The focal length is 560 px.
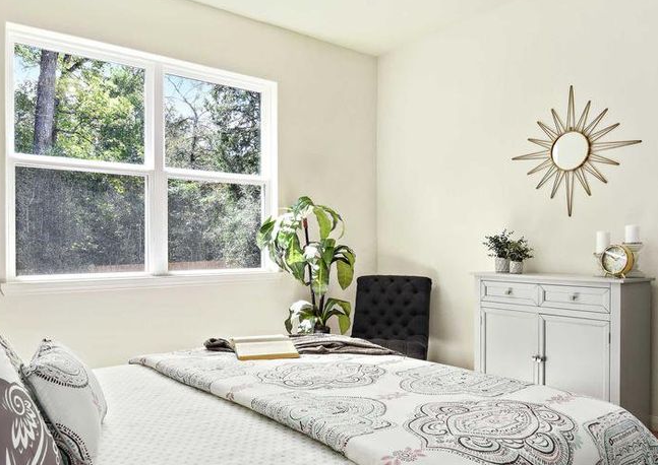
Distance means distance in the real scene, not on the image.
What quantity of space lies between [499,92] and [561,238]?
1.12m

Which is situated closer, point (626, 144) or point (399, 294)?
point (626, 144)

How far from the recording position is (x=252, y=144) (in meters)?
4.19

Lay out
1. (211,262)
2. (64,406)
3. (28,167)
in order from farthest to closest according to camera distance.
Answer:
(211,262) → (28,167) → (64,406)

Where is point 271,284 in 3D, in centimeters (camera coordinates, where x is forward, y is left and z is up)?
(417, 44, -40)

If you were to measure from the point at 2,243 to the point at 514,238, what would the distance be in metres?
3.20

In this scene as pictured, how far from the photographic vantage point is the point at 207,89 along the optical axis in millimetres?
3956

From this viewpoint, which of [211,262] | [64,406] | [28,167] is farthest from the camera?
[211,262]

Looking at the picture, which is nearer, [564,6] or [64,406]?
[64,406]

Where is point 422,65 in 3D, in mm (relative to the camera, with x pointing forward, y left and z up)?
(4518, -742, 1331)

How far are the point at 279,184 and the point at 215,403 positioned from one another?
267cm

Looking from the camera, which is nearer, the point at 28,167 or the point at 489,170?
the point at 28,167

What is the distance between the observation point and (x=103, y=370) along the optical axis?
2.14m

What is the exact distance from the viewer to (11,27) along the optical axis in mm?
3086

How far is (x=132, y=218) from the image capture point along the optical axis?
355 cm

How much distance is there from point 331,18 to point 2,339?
3.36 m

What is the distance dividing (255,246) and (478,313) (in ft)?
5.50

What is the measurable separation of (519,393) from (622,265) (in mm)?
1736

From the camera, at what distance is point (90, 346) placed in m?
3.26

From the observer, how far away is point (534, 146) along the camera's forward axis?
3795 millimetres

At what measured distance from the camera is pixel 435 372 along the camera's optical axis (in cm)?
199

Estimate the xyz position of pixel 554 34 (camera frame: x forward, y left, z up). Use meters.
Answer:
(3.70, -1.46, 1.28)

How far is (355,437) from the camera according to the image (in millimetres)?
1265
